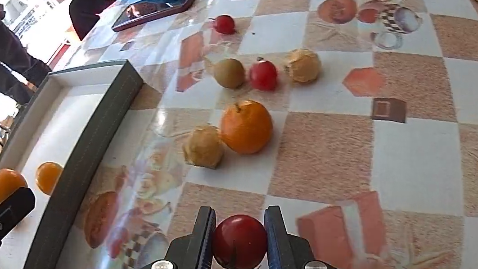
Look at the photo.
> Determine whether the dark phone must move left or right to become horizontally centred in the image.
Right
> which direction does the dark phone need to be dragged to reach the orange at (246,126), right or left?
Right
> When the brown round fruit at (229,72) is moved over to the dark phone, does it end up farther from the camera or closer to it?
Farther
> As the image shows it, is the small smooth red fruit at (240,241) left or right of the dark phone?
Right
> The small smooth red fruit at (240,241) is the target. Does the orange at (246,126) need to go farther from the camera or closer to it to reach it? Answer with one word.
Closer
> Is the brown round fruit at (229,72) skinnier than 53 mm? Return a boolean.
True
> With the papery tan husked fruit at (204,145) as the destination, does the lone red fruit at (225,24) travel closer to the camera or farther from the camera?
Closer
